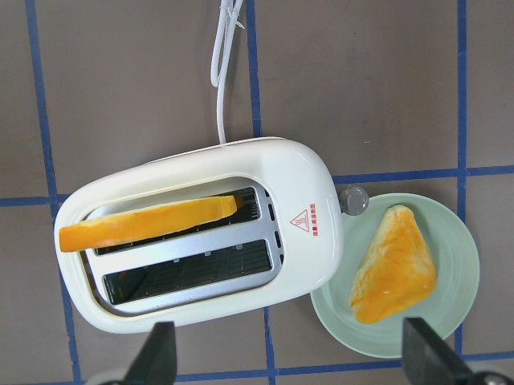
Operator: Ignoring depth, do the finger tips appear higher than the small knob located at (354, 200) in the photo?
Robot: no
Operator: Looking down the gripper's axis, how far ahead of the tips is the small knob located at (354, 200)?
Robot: 14.8 centimetres
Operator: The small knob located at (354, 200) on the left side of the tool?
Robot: no
